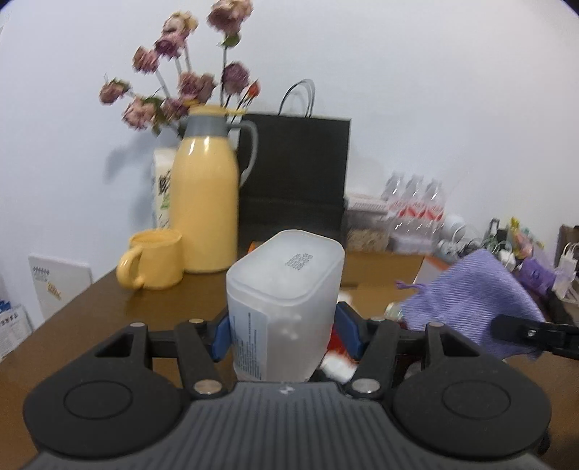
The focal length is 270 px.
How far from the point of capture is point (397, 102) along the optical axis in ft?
2.100

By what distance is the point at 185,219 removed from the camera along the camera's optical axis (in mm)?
463

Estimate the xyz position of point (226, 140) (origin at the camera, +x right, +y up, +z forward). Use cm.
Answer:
(-11.5, 19.2, 48.0)

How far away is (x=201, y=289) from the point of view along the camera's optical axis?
42.8 cm

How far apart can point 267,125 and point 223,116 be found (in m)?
0.140

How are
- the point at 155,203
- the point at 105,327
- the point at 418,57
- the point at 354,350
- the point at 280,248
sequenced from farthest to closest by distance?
1. the point at 418,57
2. the point at 155,203
3. the point at 105,327
4. the point at 280,248
5. the point at 354,350

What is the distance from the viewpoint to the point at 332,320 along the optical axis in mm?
142

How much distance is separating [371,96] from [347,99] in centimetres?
7.0

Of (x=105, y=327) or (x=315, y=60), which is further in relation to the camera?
(x=315, y=60)

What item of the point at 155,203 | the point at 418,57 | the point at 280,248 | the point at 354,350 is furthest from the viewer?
the point at 418,57

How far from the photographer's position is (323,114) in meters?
0.657

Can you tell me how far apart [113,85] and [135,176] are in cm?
29.8

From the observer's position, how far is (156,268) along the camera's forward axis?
40.1 cm

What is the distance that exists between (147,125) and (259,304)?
56.0cm

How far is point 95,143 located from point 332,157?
2.420 ft

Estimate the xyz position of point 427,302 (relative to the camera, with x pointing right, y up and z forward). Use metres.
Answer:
(0.102, -0.045, 0.175)

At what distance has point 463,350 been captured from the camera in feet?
0.247

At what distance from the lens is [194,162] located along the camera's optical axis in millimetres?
445

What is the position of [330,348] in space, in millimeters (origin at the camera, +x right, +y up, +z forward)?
(43, -105, 249)

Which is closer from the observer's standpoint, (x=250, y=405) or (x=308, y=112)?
(x=250, y=405)

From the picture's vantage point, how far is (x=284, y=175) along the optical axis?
0.599m

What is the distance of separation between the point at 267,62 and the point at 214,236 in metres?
0.500
